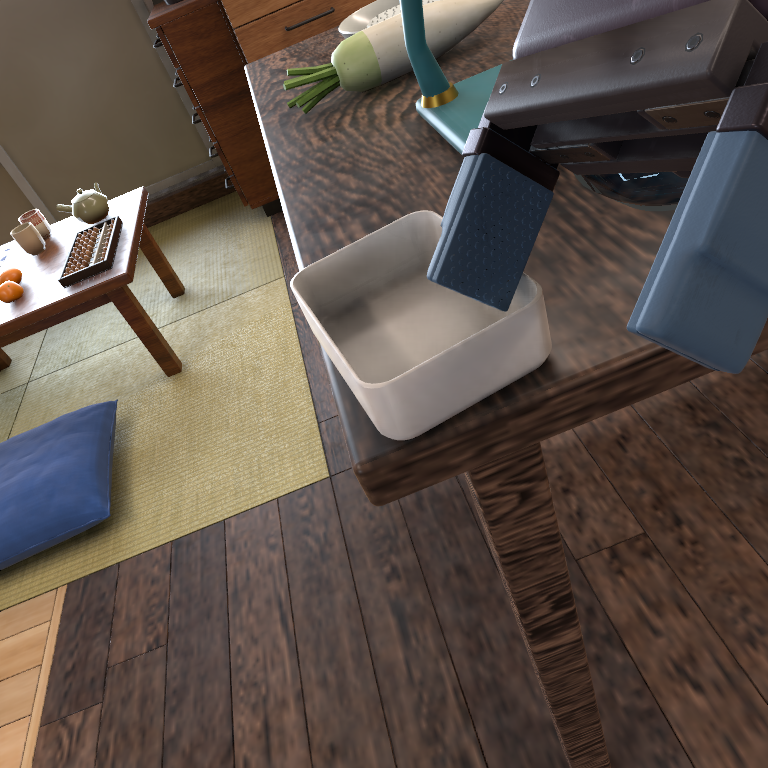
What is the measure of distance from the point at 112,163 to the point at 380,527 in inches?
84.57

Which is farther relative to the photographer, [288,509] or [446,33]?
[288,509]

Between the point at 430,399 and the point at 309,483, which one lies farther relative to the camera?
the point at 309,483

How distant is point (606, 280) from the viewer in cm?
29.5

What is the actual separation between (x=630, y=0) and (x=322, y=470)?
118.5 cm

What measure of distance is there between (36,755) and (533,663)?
93.7 centimetres

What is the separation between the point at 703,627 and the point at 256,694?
683 millimetres

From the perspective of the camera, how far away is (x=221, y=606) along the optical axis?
1.136 meters

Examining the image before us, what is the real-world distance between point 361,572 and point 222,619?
0.881 ft

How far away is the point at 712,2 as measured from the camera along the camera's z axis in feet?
0.495

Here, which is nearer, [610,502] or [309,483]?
[610,502]

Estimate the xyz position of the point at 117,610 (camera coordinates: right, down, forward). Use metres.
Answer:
(-0.520, 0.442, 1.205)

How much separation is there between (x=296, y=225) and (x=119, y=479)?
4.080 feet

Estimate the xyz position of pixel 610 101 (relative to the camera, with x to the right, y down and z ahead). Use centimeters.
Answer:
(6.5, -8.1, 17.8)

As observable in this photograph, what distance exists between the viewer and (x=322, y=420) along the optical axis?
55.93 inches

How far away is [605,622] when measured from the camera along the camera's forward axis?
0.906m

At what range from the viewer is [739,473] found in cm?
101.0

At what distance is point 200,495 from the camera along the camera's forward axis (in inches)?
53.77

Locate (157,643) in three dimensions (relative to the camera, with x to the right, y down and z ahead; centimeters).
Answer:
(-41.2, 47.2, 112.1)

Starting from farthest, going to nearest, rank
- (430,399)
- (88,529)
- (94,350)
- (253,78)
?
(94,350) → (88,529) → (253,78) → (430,399)

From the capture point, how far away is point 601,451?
1.124 meters

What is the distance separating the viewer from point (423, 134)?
498 millimetres

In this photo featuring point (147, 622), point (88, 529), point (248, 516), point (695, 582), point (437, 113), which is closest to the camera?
point (437, 113)
